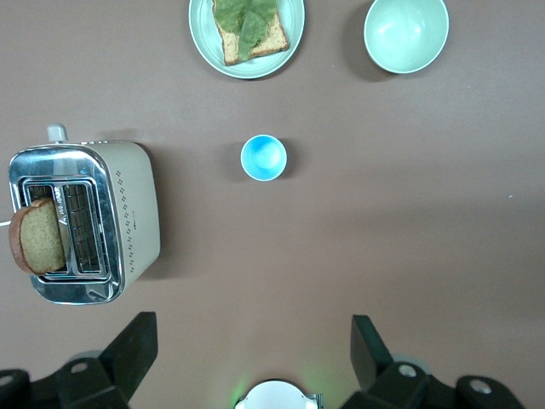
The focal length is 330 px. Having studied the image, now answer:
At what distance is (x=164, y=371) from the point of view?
0.74m

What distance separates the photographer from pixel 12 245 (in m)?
0.45

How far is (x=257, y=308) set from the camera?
0.70 metres

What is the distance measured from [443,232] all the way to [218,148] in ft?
1.55

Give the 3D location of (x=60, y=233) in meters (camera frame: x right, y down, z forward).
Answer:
(-0.333, 0.039, 0.507)

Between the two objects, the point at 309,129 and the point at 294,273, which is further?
the point at 294,273

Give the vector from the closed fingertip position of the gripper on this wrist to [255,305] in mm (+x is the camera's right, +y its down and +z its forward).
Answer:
(-32, 144, 535)

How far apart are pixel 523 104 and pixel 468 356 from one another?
0.53 metres

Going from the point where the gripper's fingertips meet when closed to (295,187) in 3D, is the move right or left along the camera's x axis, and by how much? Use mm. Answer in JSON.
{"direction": "right", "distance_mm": 51}

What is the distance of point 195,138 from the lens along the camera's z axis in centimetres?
63.0

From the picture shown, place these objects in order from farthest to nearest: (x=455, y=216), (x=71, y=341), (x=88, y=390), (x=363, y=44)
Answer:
(x=71, y=341) > (x=455, y=216) > (x=363, y=44) > (x=88, y=390)

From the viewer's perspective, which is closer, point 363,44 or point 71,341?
point 363,44

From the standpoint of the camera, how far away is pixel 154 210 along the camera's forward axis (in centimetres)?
62.6

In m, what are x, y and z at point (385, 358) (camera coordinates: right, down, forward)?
(0.039, 0.053, 0.115)

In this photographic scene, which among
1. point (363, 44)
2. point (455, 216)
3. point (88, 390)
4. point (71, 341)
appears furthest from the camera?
point (71, 341)

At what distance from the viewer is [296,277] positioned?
683 mm

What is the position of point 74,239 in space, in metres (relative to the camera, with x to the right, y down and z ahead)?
(-0.312, 0.049, 0.509)

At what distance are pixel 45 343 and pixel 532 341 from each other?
1064 mm

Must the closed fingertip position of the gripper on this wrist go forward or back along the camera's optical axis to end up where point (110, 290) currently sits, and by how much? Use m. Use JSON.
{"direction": "forward", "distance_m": 0.356}

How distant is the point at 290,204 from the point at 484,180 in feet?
1.23

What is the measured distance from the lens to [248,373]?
735 millimetres

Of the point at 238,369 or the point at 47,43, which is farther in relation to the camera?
the point at 238,369

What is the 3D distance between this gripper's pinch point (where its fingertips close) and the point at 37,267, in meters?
0.45

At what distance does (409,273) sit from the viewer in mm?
674

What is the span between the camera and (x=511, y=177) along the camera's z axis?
0.63m

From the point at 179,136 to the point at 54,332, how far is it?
52.3cm

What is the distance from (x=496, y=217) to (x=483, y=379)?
663 millimetres
